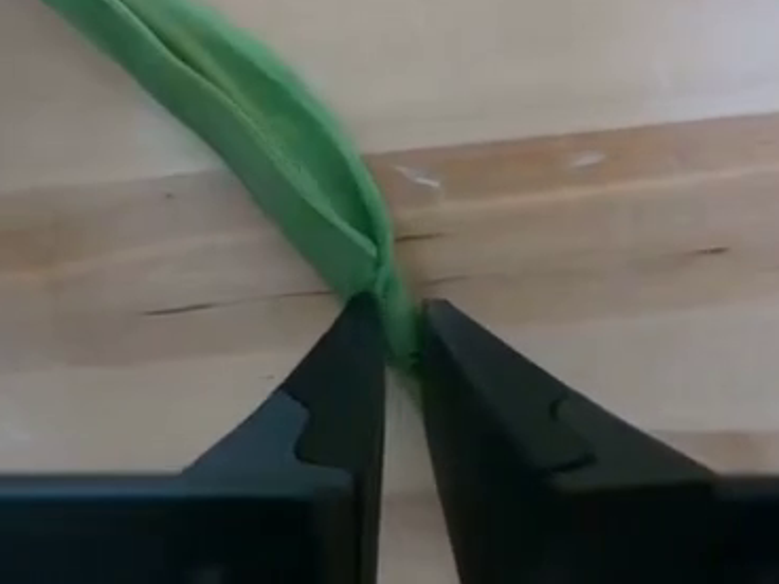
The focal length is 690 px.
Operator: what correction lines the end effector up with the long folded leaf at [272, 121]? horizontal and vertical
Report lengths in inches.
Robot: 0.9 left / 1.1 up
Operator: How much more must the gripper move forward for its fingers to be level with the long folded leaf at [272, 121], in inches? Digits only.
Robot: 1.0
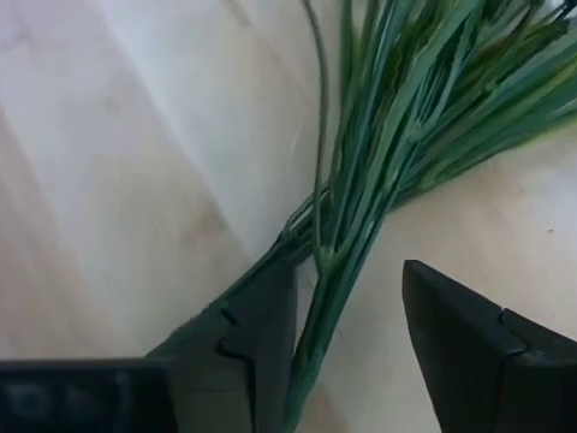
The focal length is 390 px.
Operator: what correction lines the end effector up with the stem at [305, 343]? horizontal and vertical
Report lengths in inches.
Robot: 0.6 left / 0.7 down
